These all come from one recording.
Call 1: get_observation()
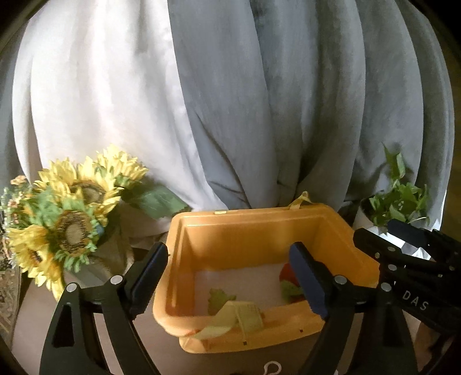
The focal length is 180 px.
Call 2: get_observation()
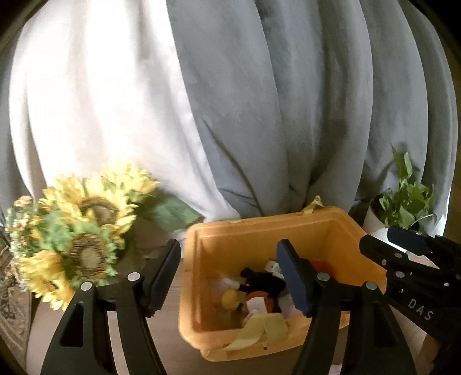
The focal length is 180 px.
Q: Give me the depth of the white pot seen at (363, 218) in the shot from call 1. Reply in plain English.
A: The white pot seen at (363, 218) in the shot from call 1 lies at roughly 261 millimetres from the camera.
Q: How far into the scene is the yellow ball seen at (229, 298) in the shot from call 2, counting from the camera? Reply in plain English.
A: The z-distance from the camera to the yellow ball seen at (229, 298) in the shot from call 2 is 230 millimetres.
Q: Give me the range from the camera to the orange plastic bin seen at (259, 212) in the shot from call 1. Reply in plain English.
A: From where the picture was taken, the orange plastic bin seen at (259, 212) in the shot from call 1 is about 298 millimetres away.
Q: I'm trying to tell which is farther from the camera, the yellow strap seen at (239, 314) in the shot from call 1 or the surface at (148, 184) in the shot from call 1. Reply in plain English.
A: Measured from the camera, the farther of the yellow strap seen at (239, 314) in the shot from call 1 and the surface at (148, 184) in the shot from call 1 is the surface at (148, 184) in the shot from call 1.
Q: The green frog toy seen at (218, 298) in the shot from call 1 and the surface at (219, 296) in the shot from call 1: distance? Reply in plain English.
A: Taking depth into account, the green frog toy seen at (218, 298) in the shot from call 1 and the surface at (219, 296) in the shot from call 1 are 5 millimetres apart.
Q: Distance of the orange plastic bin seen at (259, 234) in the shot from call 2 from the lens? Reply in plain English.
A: Along the camera's viewing axis, the orange plastic bin seen at (259, 234) in the shot from call 2 is 290 millimetres out.
